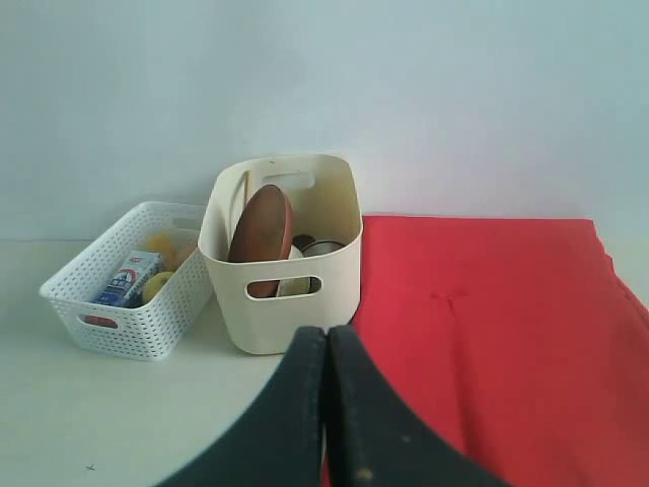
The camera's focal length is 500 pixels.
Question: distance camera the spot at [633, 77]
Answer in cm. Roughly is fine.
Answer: About 58 cm.

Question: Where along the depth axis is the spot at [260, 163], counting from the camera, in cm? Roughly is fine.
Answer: About 69 cm.

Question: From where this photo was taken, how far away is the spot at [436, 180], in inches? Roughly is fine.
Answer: About 27 in.

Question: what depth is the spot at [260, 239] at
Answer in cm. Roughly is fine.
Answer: About 57 cm.

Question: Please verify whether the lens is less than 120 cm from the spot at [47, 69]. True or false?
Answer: True.

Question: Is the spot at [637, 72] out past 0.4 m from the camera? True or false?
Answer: True.

